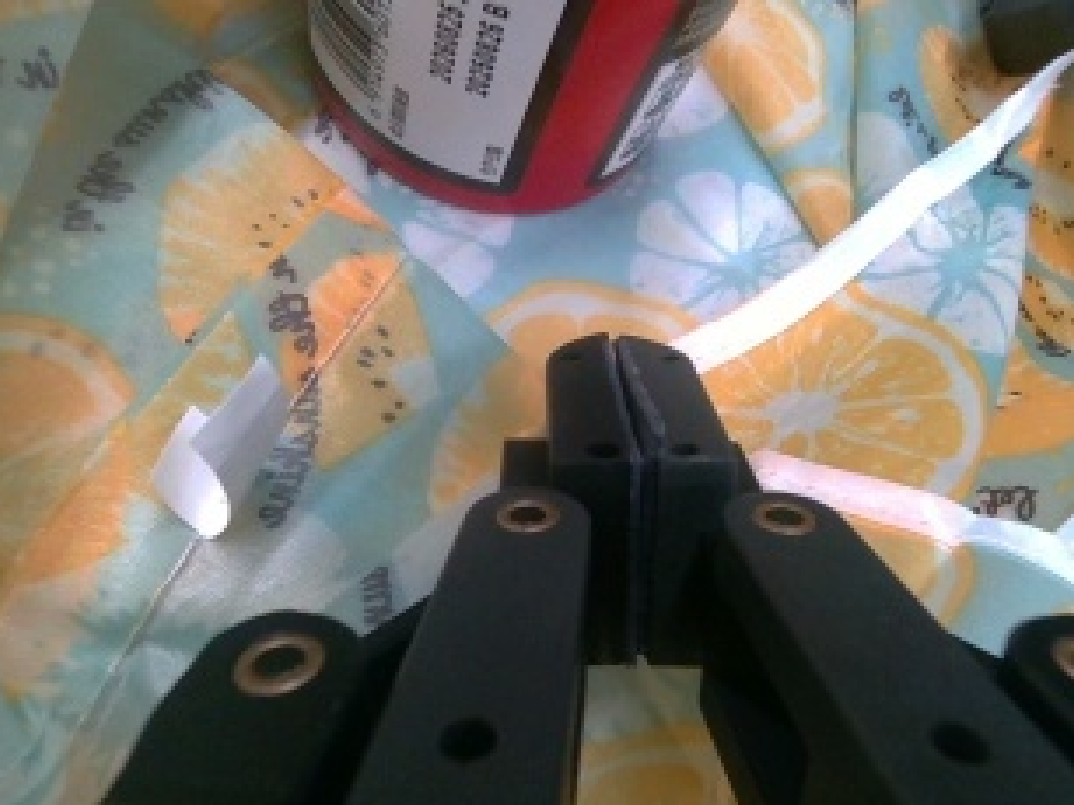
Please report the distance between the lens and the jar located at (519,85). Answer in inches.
Maybe 4.0 in.
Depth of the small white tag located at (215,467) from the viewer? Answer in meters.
0.082 m or so.
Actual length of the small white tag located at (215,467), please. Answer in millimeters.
It's about 20 mm long.
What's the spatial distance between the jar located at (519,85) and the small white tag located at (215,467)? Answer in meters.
Roughly 0.062 m.
